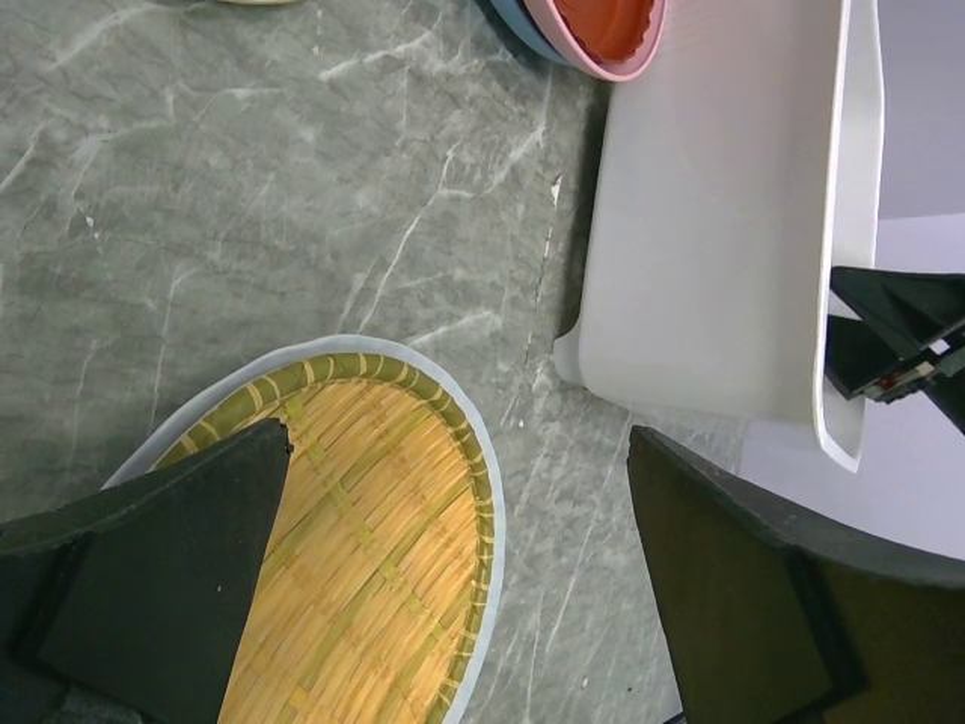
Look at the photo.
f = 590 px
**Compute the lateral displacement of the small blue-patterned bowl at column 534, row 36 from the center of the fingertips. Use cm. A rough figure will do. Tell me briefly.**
Best guess: 3 centimetres to the right.

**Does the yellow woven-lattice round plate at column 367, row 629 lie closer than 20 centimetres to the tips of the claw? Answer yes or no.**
Yes.

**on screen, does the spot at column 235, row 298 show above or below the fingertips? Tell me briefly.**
The spot at column 235, row 298 appears above the fingertips in the picture.

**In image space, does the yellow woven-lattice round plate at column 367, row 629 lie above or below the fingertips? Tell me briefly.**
In the image, the yellow woven-lattice round plate at column 367, row 629 is below the fingertips.

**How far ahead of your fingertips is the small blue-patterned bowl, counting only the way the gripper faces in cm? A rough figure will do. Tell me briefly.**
27 centimetres more.

